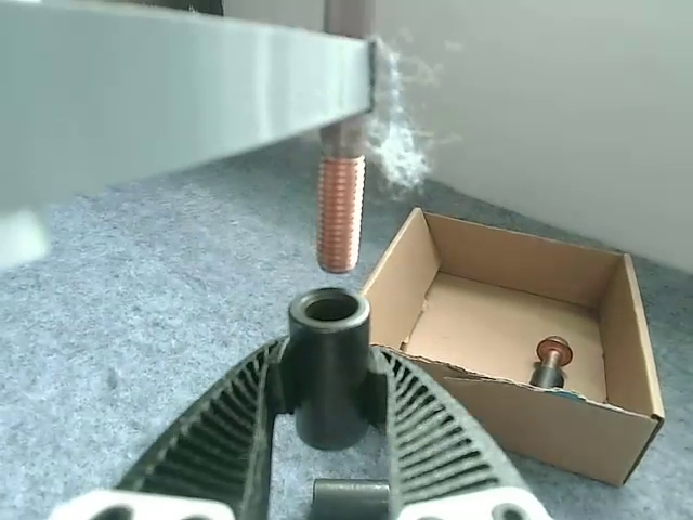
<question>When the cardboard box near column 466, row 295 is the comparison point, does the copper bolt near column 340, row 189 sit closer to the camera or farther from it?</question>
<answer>closer</answer>
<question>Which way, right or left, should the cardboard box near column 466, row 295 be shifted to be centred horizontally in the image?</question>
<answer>left</answer>
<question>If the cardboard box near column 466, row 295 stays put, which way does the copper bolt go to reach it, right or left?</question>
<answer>right</answer>
